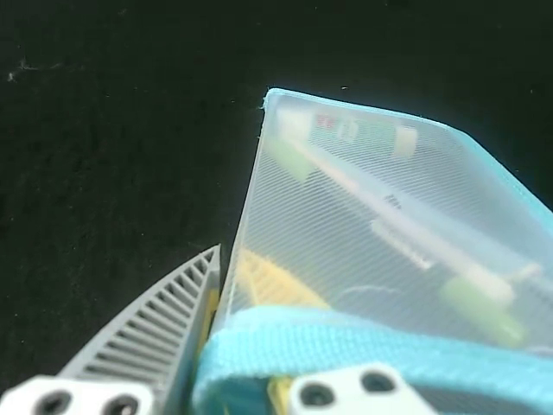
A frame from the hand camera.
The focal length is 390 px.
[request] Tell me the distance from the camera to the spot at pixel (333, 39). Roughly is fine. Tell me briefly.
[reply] Roughly 30cm from the viewpoint.
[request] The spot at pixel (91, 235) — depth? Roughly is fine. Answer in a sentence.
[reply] That's 24cm.
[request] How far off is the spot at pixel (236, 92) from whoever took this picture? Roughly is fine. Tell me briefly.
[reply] Approximately 28cm.
